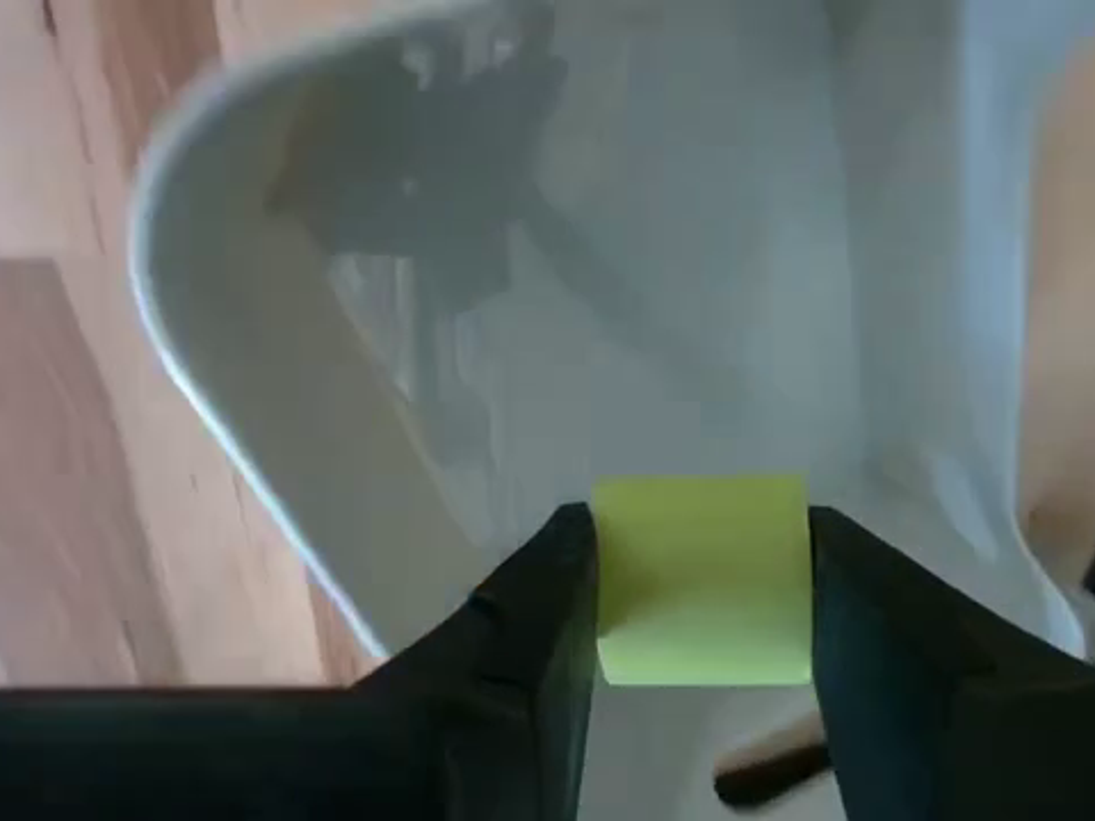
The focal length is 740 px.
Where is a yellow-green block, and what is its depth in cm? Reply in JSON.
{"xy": [701, 534], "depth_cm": 9.6}
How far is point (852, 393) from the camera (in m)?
0.21
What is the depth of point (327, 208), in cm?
14.1
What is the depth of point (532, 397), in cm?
17.3
